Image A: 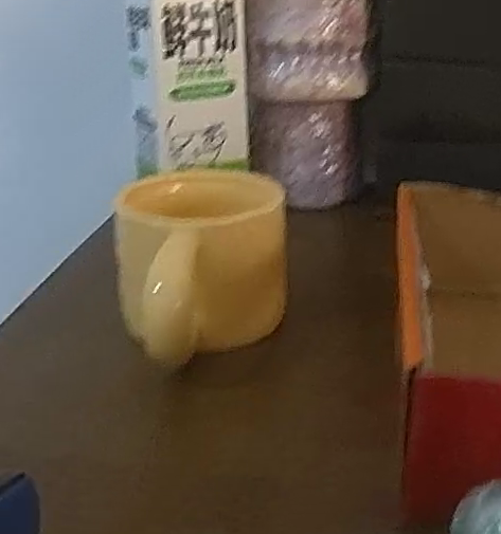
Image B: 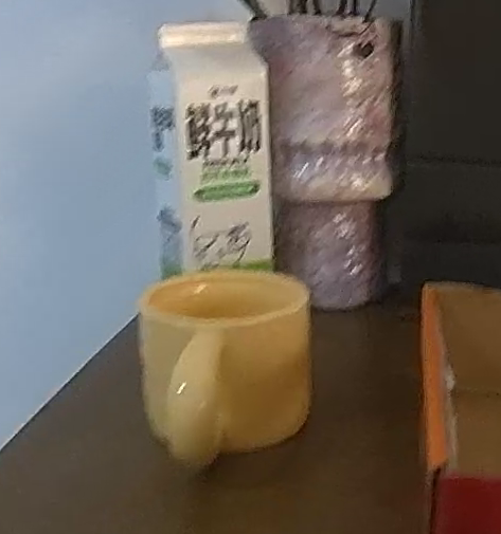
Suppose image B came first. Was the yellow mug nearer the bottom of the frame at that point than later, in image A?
Yes.
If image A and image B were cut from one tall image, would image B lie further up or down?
Up.
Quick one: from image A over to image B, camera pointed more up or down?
Up.
